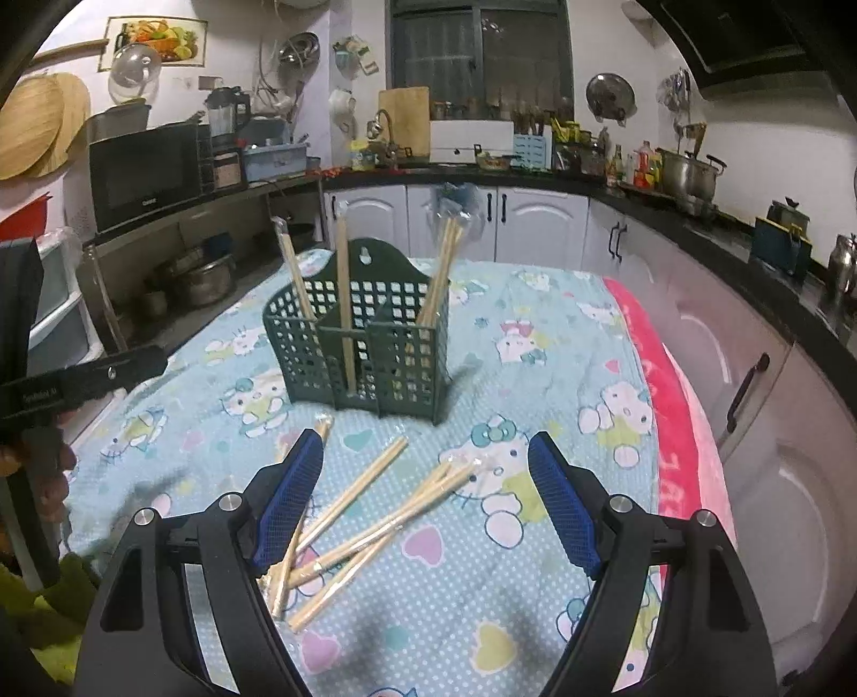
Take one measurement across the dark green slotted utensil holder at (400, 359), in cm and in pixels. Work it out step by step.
Actual size ~ 17.6 cm
Edge pixels: (346, 407), (371, 239)
Apparent size = sqrt((371 - 346)**2 + (407 - 239)**2) = 170 px
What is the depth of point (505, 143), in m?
1.576
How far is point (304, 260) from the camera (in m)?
0.760
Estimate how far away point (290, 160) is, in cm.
121.3
